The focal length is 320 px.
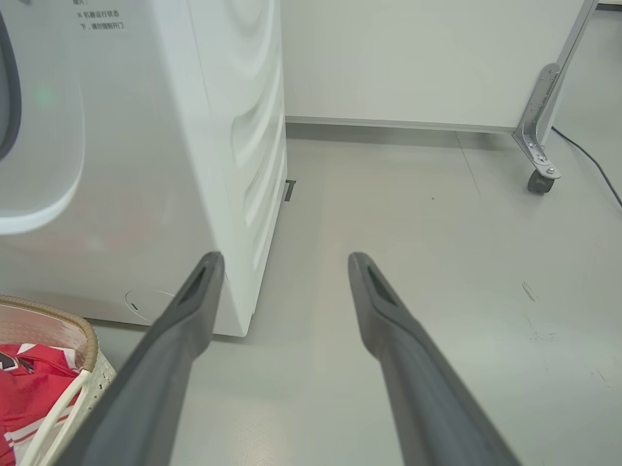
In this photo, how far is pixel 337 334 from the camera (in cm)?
51.3

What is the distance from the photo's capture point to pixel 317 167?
86.2 cm

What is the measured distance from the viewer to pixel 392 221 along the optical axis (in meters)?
0.717

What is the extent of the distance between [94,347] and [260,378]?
232 millimetres

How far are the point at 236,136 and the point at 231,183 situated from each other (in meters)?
0.056

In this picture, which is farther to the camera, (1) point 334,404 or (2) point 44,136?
(1) point 334,404

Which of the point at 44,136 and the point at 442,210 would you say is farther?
the point at 442,210

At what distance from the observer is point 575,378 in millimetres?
480

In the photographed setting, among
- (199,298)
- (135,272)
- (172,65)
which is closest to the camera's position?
(199,298)

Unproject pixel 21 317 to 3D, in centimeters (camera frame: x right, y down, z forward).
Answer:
(-39.2, 11.3, 36.9)

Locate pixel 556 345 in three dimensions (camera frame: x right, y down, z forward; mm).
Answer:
(378, 175, 517)

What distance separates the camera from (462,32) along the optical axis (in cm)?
73.3

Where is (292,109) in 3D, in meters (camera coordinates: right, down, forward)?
(-0.056, -0.328, 0.864)

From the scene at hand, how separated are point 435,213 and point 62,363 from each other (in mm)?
731

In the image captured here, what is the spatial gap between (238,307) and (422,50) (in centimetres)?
69.7

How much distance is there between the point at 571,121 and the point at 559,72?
0.397m

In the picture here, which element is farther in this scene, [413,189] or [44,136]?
[413,189]

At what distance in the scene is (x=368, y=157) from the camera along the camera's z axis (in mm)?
904

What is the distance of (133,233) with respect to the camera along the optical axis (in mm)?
315

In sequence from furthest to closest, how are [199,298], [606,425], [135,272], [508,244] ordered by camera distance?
[508,244] → [606,425] → [135,272] → [199,298]

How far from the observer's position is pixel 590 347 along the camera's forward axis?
51.7 centimetres

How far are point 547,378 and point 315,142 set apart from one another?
75.5cm

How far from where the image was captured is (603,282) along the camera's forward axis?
2.013 feet
